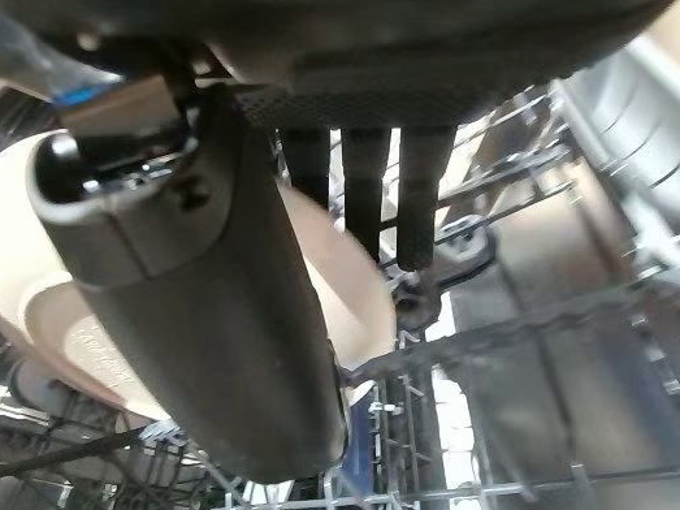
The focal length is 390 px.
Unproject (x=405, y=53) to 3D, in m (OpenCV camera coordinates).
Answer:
(0.008, -0.026, 0.053)

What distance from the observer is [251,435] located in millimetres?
83

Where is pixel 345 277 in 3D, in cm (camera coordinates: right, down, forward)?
(0.1, 0.8, 13.3)

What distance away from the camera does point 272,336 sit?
6.6cm

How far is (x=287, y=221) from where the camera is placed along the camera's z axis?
0.068 meters

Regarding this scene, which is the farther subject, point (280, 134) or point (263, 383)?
point (280, 134)

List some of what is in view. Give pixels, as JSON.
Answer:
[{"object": "cream plate", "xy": [65, 311]}]

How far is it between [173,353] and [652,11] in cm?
7.9

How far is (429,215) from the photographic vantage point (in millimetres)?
139

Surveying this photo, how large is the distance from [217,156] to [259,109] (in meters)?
0.026

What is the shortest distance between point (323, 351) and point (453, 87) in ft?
0.176

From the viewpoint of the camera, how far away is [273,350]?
0.068 meters

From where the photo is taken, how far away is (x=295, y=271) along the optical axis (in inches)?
2.70

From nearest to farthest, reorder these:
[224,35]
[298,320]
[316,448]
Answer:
[224,35]
[298,320]
[316,448]

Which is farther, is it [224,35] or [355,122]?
[355,122]

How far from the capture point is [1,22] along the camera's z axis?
46 mm

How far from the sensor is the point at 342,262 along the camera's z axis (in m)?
0.131

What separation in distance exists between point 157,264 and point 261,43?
3.1cm
